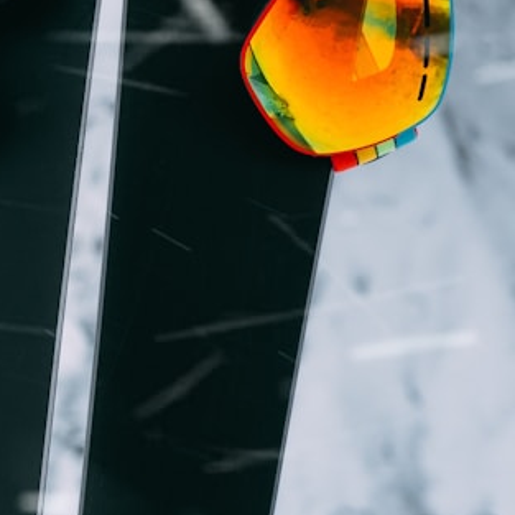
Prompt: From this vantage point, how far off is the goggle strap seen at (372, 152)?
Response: 25.1 inches.

